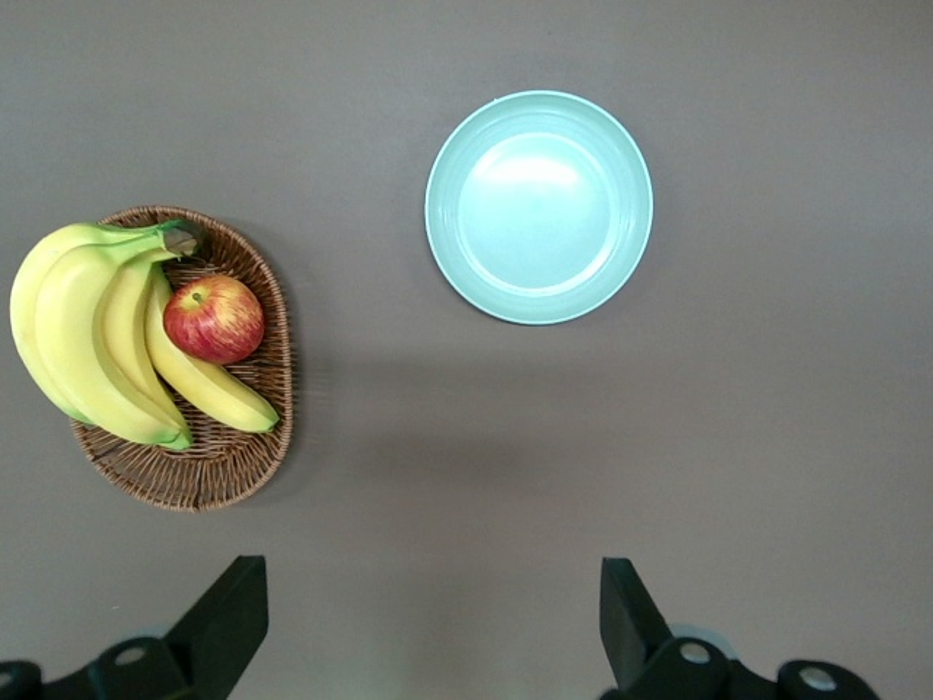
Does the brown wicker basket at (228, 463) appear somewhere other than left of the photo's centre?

no

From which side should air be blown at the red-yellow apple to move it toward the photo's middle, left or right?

left

